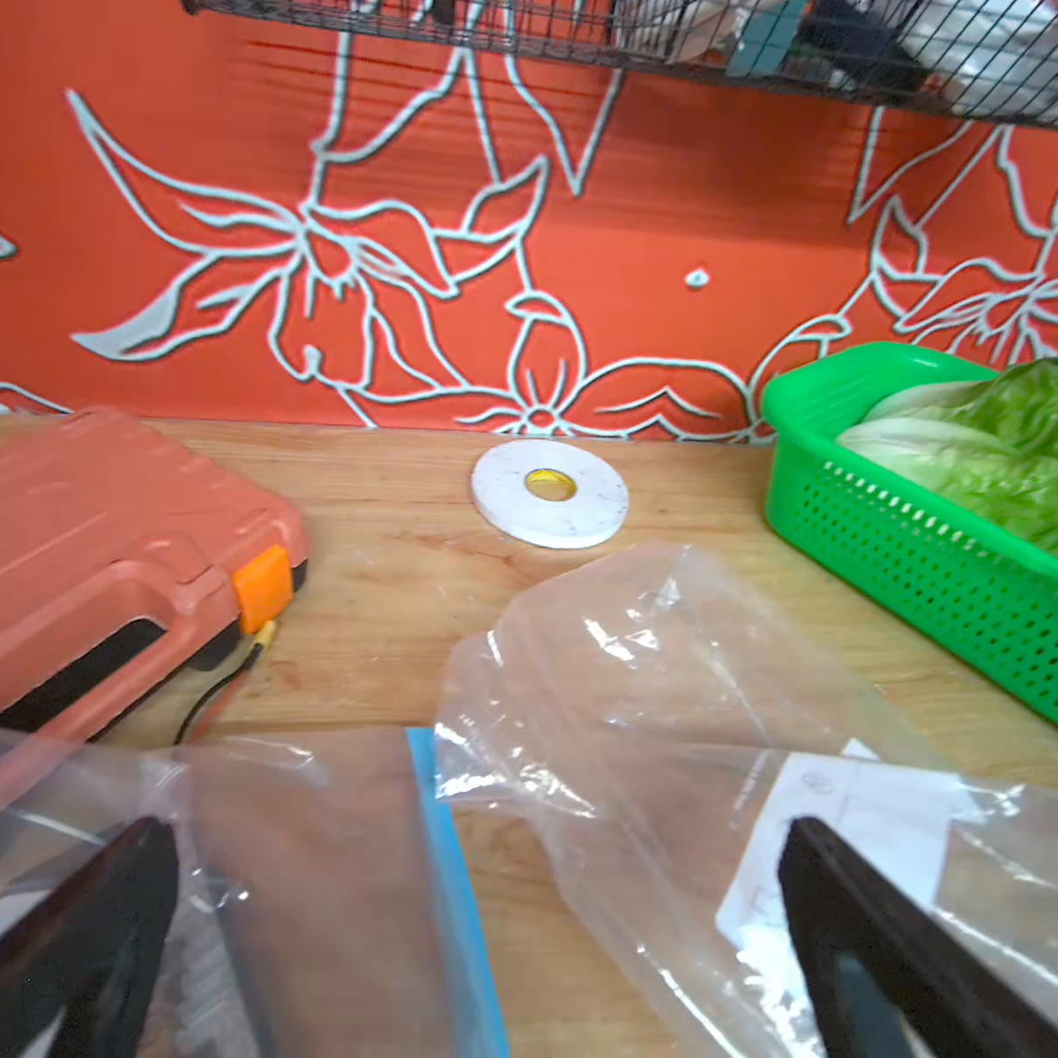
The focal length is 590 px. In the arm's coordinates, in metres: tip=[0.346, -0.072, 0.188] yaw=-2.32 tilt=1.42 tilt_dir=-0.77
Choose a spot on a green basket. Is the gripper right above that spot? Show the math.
Green basket: at (1038, 644)
Spot straight below the gripper: below the image
Offset right in the image ≈ 0.320 m
Offset up in the image ≈ 0.177 m
Image right, in the arm's axes = (cos(yaw), sin(yaw)) = (cos(-2.32), sin(-2.32)) = (-0.681, -0.732)
Image up, in the arm's axes = (-sin(yaw), cos(yaw)) = (0.732, -0.681)
Move = offset right · image right + offset up · image up = 0.320 · (-0.681, -0.732) + 0.177 · (0.732, -0.681) = (-0.088, -0.355) m
Goal = tip + move = (0.346, -0.072) + (-0.088, -0.355) = (0.258, -0.427) m
Length of the move = √((-0.088)² + (-0.355)²) = 0.366 m
Lined up (within 0.02 m)? 0.366 ≥ 0.02, so no
